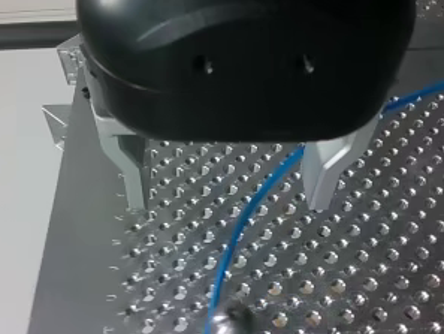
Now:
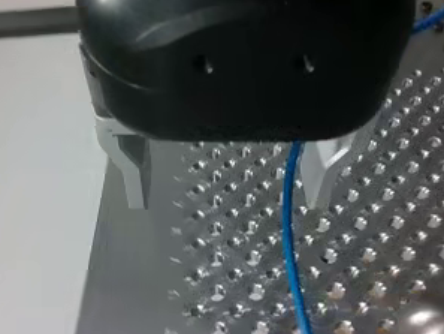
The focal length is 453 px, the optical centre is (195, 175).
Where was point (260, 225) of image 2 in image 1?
[187, 236]
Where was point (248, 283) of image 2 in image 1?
[174, 286]
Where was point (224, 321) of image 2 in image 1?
[153, 318]
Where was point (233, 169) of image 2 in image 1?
[167, 187]
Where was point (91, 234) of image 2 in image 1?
[41, 245]
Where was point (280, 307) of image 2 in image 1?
[198, 305]
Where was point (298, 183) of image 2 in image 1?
[220, 199]
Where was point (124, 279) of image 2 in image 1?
[69, 284]
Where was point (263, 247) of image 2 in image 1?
[188, 255]
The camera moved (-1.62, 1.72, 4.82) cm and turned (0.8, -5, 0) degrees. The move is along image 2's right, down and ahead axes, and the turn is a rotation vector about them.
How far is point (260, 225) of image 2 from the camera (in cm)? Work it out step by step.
Same point in image 1: (187, 236)
Lens distortion: small
Corrected for the turn = (187, 236) rotated by (-0.8, 5, 0) degrees = (227, 243)
Disparity in x = 227 - 260 = -33 px
Pixels from centre = 227 - 195 = 32 px
Depth = (focal length * move right - pixels from centre * move ahead) / disparity = (453 * (-1.62) - 32 * 4.82) / (-33) = (-733.86 - 154.24) / (-33) = -888.1 / (-33) = 26.9 cm
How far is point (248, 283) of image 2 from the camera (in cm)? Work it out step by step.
Same point in image 1: (174, 286)
Lens distortion: small
Corrected for the turn = (174, 286) rotated by (-0.8, 5, 0) degrees = (214, 293)
Disparity in x = 214 - 248 = -34 px
Pixels from centre = 214 - 195 = 19 px
Depth = (focal length * move right - pixels from centre * move ahead) / disparity = (453 * (-1.62) - 19 * 4.82) / (-34) = (-733.86 - 91.58) / (-34) = -825.44 / (-34) = 24.3 cm
